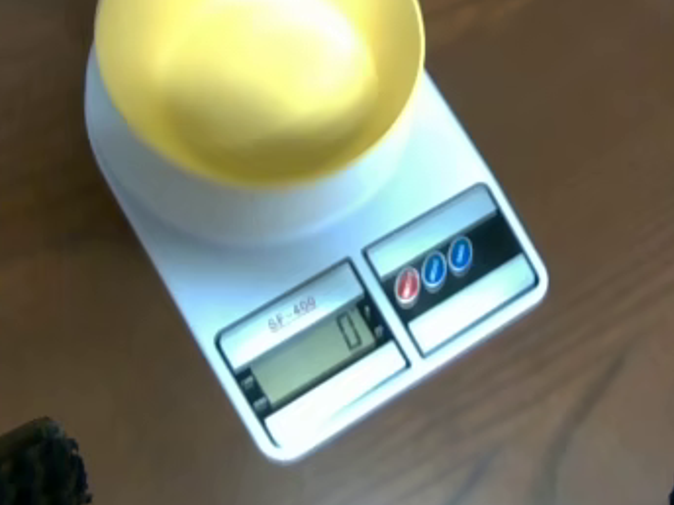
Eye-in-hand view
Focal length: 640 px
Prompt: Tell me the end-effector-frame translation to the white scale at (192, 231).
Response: Go 7.8 cm left, 3.9 cm down and 16.5 cm forward.

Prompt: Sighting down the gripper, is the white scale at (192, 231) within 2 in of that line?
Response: no

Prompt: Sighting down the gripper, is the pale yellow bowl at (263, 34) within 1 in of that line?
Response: no

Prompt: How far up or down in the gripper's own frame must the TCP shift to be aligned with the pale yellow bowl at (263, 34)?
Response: Go 3.2 cm up.

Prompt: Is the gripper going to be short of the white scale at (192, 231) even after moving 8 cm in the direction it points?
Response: yes

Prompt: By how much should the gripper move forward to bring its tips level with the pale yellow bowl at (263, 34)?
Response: Around 21.6 cm forward.

